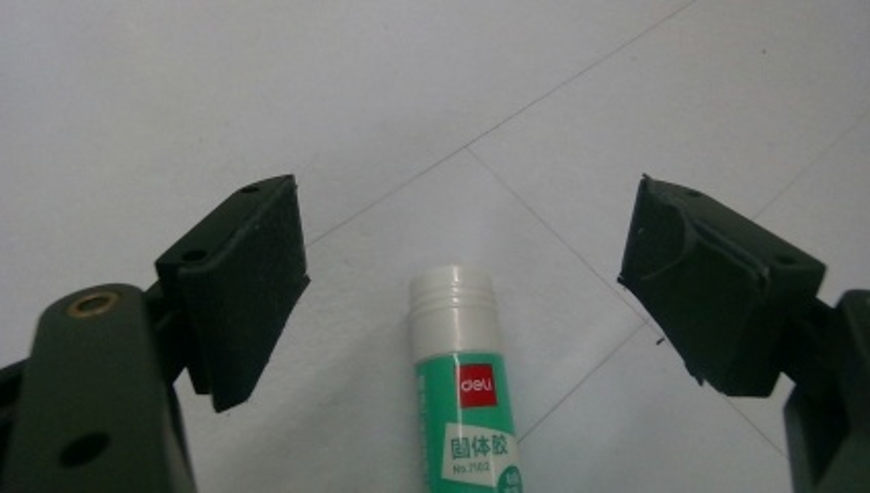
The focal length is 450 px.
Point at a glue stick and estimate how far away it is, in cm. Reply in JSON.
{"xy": [462, 378], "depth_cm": 11.1}
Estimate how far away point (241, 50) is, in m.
0.20
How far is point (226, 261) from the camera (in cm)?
7.3
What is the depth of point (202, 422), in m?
0.13
